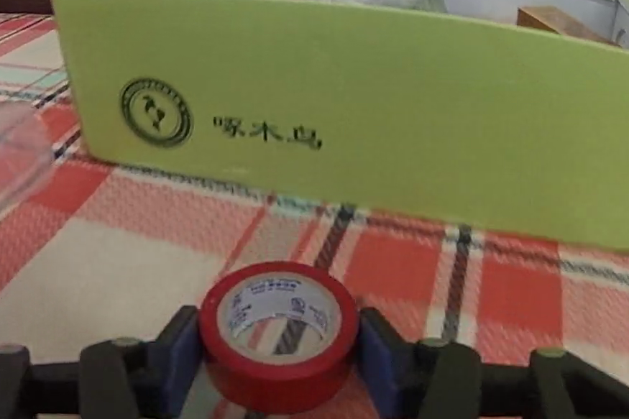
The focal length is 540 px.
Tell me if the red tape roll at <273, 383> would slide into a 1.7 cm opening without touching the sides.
No
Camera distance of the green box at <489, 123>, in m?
0.18 m
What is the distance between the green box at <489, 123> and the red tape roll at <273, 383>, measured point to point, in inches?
5 in
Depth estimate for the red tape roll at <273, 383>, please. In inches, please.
4 in
